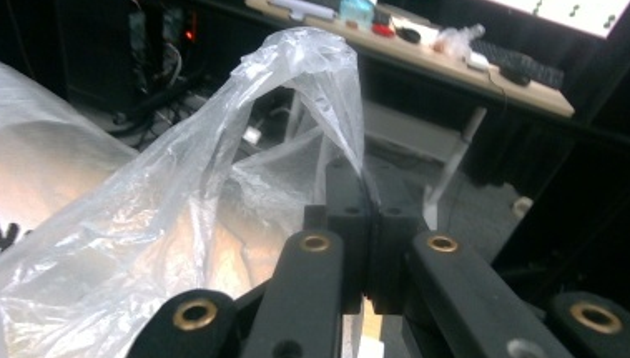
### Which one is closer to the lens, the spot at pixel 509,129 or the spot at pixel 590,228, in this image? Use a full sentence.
Between the spot at pixel 509,129 and the spot at pixel 590,228, the one more in the foreground is the spot at pixel 590,228.

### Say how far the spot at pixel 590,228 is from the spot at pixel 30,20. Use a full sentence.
The segment joining the spot at pixel 590,228 and the spot at pixel 30,20 has a length of 71.0 inches.

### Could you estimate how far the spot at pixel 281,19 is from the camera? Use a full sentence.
The spot at pixel 281,19 sits 38.7 inches from the camera.

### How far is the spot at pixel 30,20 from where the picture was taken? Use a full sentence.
The spot at pixel 30,20 sits 47.2 inches from the camera.

